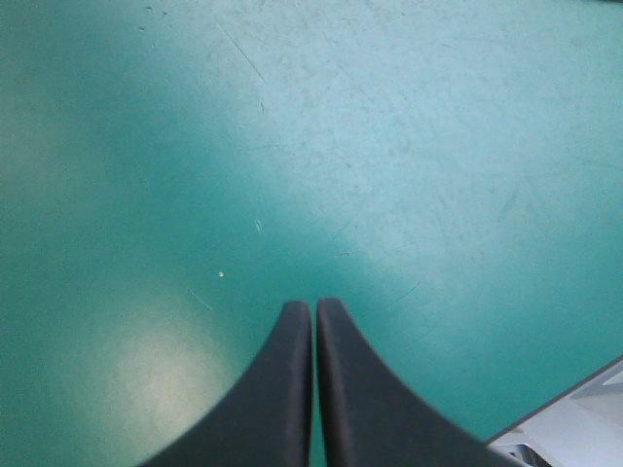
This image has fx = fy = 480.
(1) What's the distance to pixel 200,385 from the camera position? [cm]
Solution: 28.2 cm
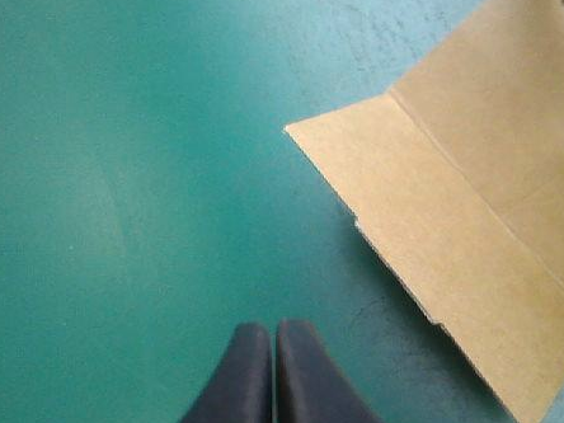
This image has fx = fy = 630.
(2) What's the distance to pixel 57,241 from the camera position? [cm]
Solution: 45.3 cm
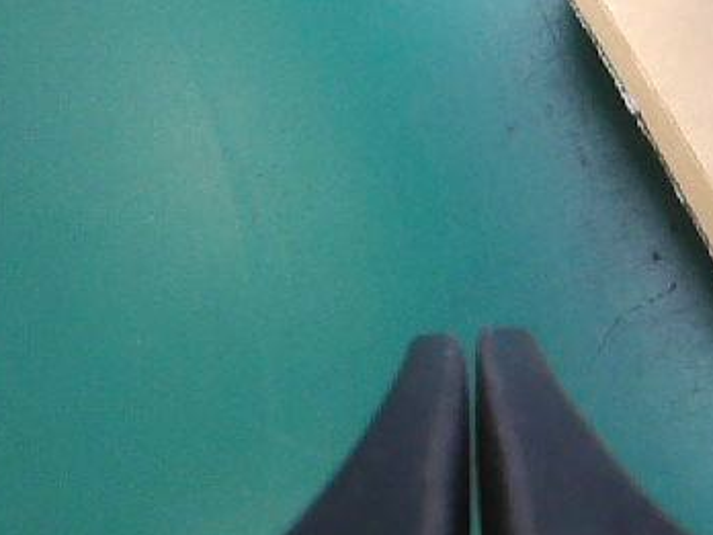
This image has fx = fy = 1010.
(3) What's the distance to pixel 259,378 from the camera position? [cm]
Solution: 43.0 cm
